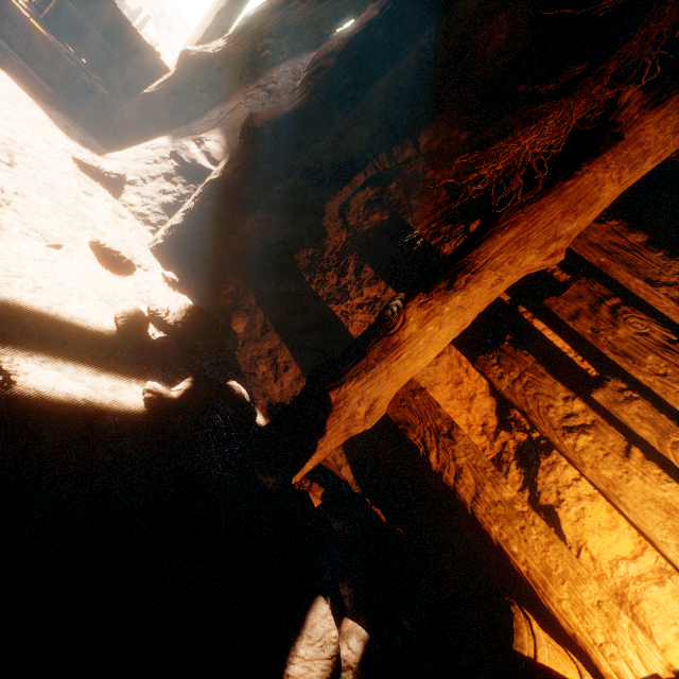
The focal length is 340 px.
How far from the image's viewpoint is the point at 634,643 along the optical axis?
1.36 m

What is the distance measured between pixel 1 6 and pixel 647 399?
17.7 ft

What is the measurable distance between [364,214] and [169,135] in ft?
7.13

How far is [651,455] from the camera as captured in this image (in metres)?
1.74

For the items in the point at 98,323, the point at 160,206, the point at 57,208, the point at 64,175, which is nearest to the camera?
the point at 98,323

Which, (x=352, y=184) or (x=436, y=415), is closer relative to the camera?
(x=436, y=415)

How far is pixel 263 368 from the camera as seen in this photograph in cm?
276

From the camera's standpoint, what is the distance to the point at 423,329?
64.6 inches

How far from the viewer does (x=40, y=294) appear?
58.0 inches

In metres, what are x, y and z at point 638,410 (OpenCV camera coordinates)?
(1.37, 0.32, 1.55)

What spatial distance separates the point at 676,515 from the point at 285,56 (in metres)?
4.38

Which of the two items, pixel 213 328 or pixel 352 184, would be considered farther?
pixel 352 184

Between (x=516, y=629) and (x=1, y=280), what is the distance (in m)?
2.46

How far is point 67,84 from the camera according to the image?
3078 mm

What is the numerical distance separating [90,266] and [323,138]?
2.05m

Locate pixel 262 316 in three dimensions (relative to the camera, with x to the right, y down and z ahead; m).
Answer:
(-0.65, -0.19, 2.87)

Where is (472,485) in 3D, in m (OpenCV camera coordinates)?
(0.67, 0.73, 1.70)

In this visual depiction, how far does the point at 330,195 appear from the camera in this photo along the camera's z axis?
9.39 ft

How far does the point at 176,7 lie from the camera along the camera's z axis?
241 feet

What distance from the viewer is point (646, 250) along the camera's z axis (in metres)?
1.67

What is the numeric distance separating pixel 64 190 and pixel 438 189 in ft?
8.48

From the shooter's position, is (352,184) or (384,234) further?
(352,184)

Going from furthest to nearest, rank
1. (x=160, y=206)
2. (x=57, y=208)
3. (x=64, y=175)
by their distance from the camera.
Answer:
(x=160, y=206), (x=64, y=175), (x=57, y=208)
